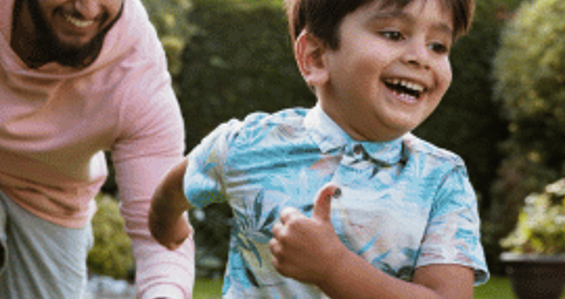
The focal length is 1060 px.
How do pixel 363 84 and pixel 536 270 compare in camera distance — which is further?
pixel 536 270

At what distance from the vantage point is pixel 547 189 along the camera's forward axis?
34.8 ft

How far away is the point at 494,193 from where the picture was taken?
12.2 meters

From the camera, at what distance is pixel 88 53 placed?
2.38m

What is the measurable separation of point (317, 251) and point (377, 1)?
1.66 ft

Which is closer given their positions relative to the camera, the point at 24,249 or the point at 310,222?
the point at 310,222

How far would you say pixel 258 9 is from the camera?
11650 millimetres

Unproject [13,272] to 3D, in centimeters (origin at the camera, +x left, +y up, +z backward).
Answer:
(73, -34, -282)

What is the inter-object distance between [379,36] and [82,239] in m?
1.41

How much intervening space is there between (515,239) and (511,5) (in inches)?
163

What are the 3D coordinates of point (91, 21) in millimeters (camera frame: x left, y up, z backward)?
(420, 280, -2297)

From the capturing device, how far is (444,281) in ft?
5.56

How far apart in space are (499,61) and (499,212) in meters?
1.75

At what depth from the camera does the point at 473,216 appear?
5.95 ft

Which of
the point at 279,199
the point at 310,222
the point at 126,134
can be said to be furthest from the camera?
the point at 126,134

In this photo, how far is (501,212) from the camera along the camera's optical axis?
12.0 metres

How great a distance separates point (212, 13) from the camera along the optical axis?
1148cm

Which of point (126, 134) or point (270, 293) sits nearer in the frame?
point (270, 293)

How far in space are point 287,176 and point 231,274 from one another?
0.23 meters

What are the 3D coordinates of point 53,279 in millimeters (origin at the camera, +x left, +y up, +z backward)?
(629, -356, -2850)

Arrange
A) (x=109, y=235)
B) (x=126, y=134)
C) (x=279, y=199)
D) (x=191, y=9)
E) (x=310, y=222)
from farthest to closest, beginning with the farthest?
(x=191, y=9) → (x=109, y=235) → (x=126, y=134) → (x=279, y=199) → (x=310, y=222)

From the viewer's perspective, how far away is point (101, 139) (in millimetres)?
2509

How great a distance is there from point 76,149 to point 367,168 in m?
0.98
